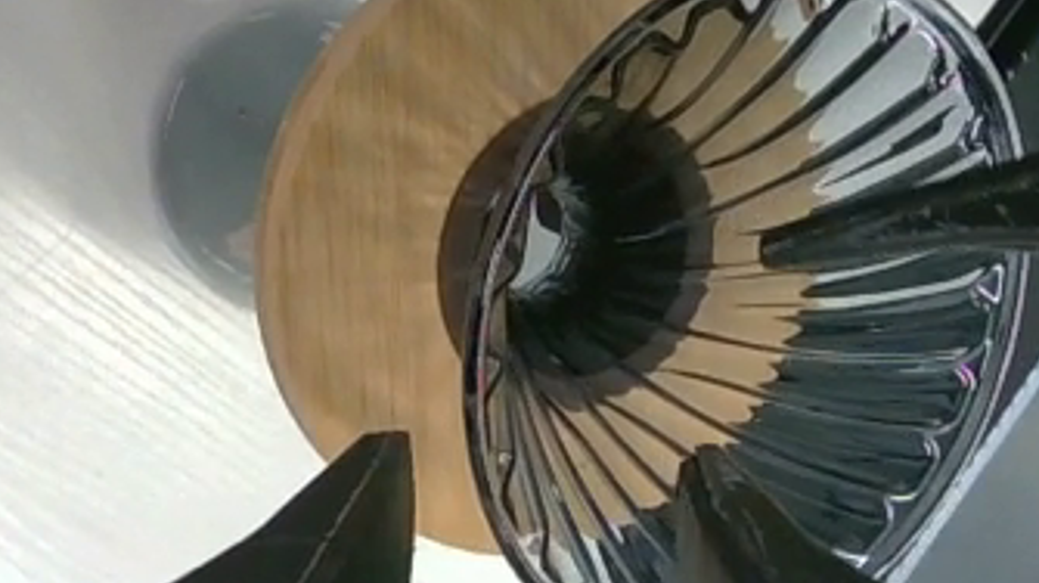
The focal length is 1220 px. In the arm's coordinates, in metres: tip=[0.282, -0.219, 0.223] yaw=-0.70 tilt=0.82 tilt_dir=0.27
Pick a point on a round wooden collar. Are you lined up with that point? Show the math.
Round wooden collar: at (407, 125)
Where the gripper would land, going straight down: (480, 443)
Gap right in the image: about 0.013 m, after correcting for the viewing angle (in raw pixels, the point is left of the landing spot)
Gap up in the image: about 0.039 m
Image right, in the arm's axes = (cos(yaw), sin(yaw)) = (cos(-0.70), sin(-0.70)) = (0.765, -0.644)
Image up, in the arm's axes = (-sin(yaw), cos(yaw)) = (0.644, 0.765)
Move = gap right * image right + gap up * image up = 0.013 * (0.765, -0.644) + 0.039 * (0.644, 0.765) = (0.035, 0.021) m
Target = tip + move = (0.282, -0.219) + (0.035, 0.021) = (0.317, -0.198) m
Length of the move = sqrt(0.035^2 + 0.021^2) = 0.041 m
Lined up (within 0.02 m)? 0.041 >= 0.02, so no
